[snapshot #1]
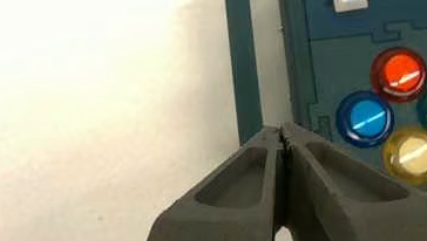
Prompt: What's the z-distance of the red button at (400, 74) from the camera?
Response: about 28.0 cm

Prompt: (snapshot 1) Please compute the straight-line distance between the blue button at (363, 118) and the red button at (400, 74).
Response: about 3.4 cm

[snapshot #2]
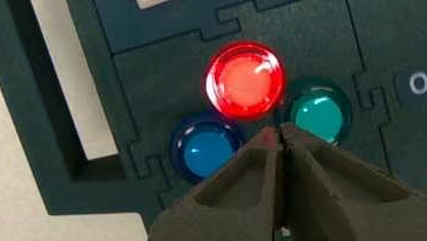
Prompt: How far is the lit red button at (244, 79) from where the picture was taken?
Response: about 20.5 cm

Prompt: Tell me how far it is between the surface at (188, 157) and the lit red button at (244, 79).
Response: about 3.9 cm

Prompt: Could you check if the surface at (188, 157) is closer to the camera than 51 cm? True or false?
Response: true

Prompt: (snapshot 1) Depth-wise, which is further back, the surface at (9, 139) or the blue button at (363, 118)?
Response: the surface at (9, 139)

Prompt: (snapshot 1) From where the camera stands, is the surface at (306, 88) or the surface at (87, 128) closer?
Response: the surface at (306, 88)

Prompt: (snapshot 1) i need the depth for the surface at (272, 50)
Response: about 37.6 cm

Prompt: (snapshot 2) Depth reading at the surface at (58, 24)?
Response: about 28.5 cm

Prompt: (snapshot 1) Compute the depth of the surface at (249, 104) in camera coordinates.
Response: about 29.5 cm

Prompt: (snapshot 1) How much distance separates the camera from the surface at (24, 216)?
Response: about 39.1 cm

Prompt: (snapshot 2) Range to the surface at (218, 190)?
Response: about 9.6 cm

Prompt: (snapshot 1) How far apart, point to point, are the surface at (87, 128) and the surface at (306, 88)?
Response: about 17.9 cm

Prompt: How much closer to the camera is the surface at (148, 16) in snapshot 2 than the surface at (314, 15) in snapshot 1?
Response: 9.1 cm

